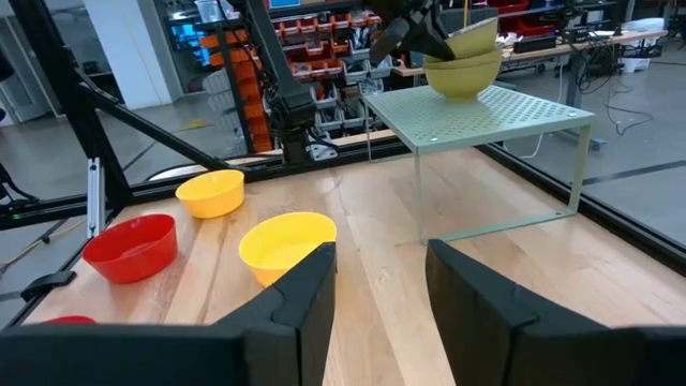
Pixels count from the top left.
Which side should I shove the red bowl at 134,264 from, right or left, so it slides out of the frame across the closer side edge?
right

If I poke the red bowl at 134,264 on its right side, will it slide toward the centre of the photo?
no

